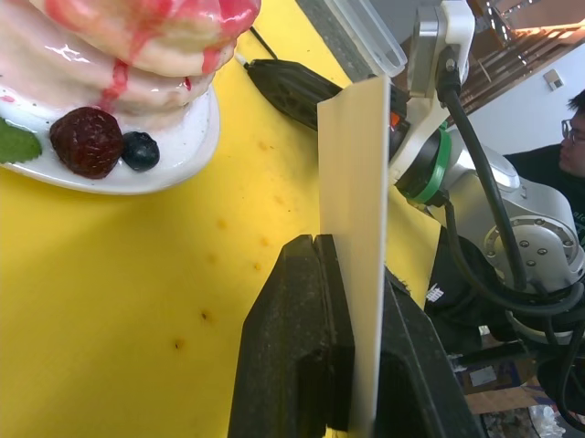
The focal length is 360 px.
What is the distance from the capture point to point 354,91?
2.67 inches

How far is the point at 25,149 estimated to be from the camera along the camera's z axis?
9.0 centimetres

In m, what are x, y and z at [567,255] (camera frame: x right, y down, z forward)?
(0.167, 0.022, 0.218)

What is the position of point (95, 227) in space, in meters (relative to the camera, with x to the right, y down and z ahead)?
(-0.058, 0.003, 0.105)

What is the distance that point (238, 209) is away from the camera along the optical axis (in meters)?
0.15

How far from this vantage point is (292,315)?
2.44 inches

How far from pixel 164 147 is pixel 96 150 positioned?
31 millimetres

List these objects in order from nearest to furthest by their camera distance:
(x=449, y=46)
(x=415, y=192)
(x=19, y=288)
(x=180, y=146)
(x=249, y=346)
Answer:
(x=249, y=346) → (x=19, y=288) → (x=180, y=146) → (x=449, y=46) → (x=415, y=192)

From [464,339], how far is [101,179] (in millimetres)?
1025

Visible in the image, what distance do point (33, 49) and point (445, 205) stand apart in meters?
0.23

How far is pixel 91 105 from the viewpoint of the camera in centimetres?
10.1

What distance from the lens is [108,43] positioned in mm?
86

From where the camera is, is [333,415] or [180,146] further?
[180,146]

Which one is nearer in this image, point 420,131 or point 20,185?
point 20,185

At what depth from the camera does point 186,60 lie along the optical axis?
102 millimetres

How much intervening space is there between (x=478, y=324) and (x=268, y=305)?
1.01 m

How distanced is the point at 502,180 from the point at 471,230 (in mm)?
38

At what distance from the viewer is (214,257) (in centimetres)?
13.1

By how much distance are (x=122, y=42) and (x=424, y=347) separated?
0.10m

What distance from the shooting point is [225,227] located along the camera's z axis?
0.14 metres

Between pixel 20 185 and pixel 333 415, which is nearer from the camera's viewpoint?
pixel 333 415

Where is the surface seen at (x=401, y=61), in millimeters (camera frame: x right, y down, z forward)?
(129, -187, 427)

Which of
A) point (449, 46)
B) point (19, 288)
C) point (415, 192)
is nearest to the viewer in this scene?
point (19, 288)
